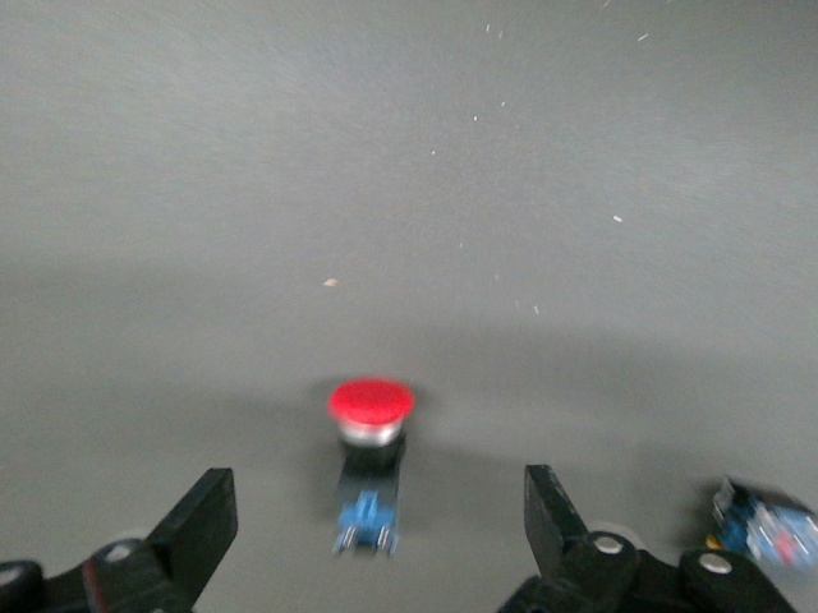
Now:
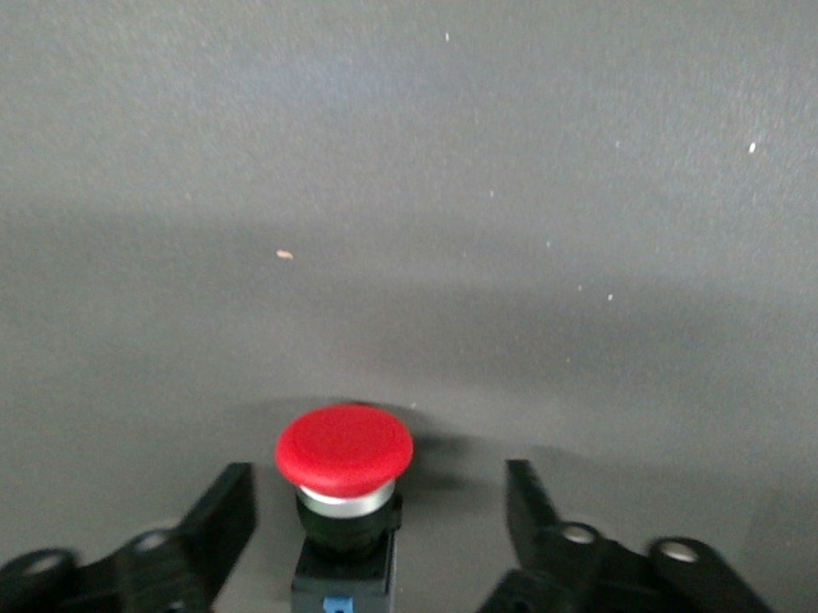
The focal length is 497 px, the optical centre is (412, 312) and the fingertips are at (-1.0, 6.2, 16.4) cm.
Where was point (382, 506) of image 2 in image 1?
[394, 438]
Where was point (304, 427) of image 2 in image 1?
[346, 388]
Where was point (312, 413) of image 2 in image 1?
[350, 381]
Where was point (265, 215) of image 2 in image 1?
[319, 257]
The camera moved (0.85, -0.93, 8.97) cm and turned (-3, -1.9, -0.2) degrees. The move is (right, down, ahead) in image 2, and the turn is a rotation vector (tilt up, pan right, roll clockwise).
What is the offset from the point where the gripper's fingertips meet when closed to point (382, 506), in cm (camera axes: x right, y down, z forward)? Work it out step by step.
Same point in image 1: (394, 438)
Lens distortion: small
Without the rotation = (394, 438) rotated by (3, 1.9, 0.2) degrees = (410, 411)
Disparity in y = 411 − 506 = -95 px
Pixels from centre = 411 − 312 = 99 px
Depth = (focal length × move down − pixels from centre × move ahead) / disparity = (497 × (-0.93) − 99 × 8.97) / (-95) = (-462.21 − 888.03) / (-95) = -1350.24 / (-95) = 14.2 cm
Right of the camera = (x − centre x) × depth / focal length = (382 − 412) × 14.2 / 497 = -0.9 cm
Down from the camera = (y − centre y) × depth / focal length = (506 − 312) × 14.2 / 497 = 5.5 cm
Offset = (right, down, depth) − fingertips = (-0.9, 5.5, 14.2) − (-1.0, 6.2, 16.4) = (0.1, -0.7, -2.2) cm
Between the fingers? yes
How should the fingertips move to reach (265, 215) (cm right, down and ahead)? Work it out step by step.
Same point in image 1: (319, 257)
Lens distortion: small
Without the rotation = (319, 257) rotated by (3, 1.9, 0.2) degrees = (336, 231)
Disparity in x = 336 − 265 = 71 px
Pixels from centre = 336 − 412 = -76 px
Depth = (focal length × move right − pixels from centre × move ahead) / disparity = (497 × 0.85 − (-76) × 8.97) / 71 = (422.45 − (-681.72)) / 71 = 1104.17 / 71 = 15.6 cm
Right of the camera = (x − centre x) × depth / focal length = (265 − 412) × 15.6 / 497 = -4.6 cm
Down from the camera = (y − centre y) × depth / focal length = (215 − 312) × 15.6 / 497 = -3.0 cm
Offset = (right, down, depth) − fingertips = (-4.6, -3.0, 15.6) − (-1.0, 6.2, 16.4) = (-3.6, -9.2, -0.8) cm
Between the fingers? no
